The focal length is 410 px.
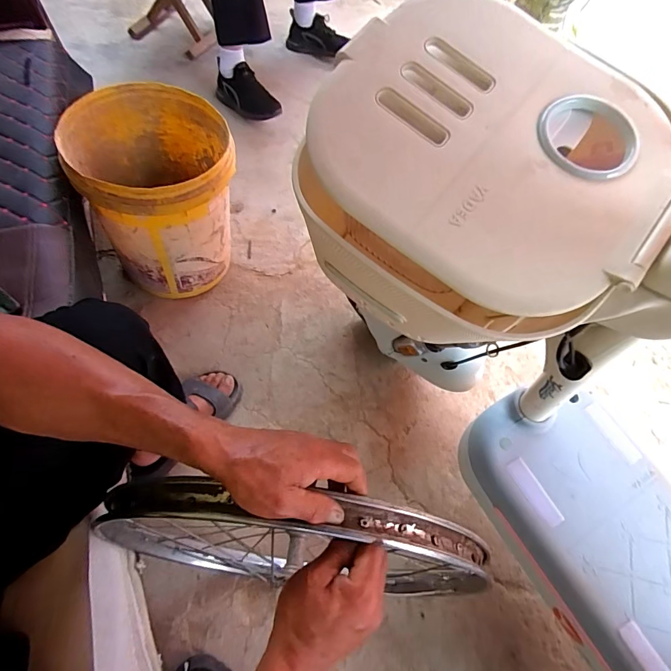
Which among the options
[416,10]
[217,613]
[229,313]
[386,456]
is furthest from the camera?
[229,313]

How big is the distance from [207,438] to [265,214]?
0.953 metres

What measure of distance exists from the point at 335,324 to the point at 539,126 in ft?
2.356

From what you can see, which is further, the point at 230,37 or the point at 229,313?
the point at 230,37

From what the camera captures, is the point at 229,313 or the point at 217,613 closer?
the point at 217,613

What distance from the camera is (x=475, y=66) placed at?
1.245ft

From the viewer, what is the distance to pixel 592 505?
0.614m

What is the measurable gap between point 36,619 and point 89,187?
0.627 metres

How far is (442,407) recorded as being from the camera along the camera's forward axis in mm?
991

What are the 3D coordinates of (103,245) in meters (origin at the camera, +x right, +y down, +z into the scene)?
(-0.590, -0.228, 1.044)

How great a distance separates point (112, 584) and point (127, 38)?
1726mm

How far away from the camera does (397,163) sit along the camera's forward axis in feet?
1.153

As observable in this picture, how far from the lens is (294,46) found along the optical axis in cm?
157.8

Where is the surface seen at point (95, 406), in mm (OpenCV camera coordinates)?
(-203, 60, 347)

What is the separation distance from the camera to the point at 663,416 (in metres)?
1.093

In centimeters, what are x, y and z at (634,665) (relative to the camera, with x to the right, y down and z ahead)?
(39.3, 43.2, 53.8)

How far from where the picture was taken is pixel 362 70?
366 mm

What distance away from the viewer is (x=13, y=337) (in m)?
0.341

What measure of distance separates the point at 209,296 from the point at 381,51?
778mm

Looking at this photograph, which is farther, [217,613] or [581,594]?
[217,613]

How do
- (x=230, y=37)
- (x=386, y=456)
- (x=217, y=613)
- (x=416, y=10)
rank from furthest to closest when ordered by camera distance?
(x=230, y=37) → (x=386, y=456) → (x=217, y=613) → (x=416, y=10)

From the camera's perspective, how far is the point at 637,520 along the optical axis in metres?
0.607

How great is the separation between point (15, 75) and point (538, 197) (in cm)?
104.2
